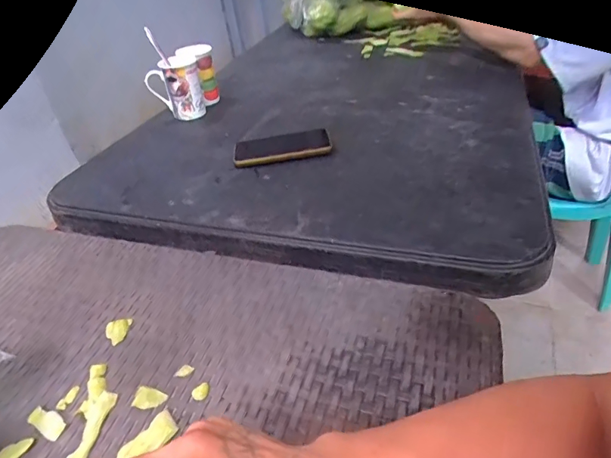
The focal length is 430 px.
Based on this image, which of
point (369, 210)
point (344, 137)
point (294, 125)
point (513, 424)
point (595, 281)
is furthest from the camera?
point (595, 281)

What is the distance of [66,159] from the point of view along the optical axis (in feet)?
4.07

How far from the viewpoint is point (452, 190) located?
1.887ft

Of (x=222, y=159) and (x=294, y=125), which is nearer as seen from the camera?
(x=222, y=159)

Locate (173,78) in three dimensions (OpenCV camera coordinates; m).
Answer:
(-0.250, -0.284, 0.815)

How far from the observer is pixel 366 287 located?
49.0 cm

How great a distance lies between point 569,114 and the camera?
899 mm

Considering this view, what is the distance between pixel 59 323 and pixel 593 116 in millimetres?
989

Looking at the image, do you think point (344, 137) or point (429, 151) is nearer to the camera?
point (429, 151)

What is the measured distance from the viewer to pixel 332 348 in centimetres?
43.4

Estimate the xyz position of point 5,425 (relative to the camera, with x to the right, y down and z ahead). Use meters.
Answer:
(-0.282, 0.185, 0.405)

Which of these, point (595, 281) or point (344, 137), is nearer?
point (344, 137)

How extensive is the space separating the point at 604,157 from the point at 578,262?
59.7cm

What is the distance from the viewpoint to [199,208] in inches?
23.91

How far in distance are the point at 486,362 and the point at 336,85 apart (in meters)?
0.76

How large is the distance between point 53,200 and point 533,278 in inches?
26.49

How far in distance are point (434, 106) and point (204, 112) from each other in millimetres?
453

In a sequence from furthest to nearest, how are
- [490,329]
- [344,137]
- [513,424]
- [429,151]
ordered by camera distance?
1. [344,137]
2. [429,151]
3. [490,329]
4. [513,424]

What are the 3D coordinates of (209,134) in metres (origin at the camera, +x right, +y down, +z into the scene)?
(-0.184, -0.179, 0.819)

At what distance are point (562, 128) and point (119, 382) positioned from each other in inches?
36.76

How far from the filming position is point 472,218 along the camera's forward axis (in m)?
0.53

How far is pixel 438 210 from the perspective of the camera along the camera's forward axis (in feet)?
1.76

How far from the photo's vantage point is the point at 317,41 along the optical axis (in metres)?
1.24
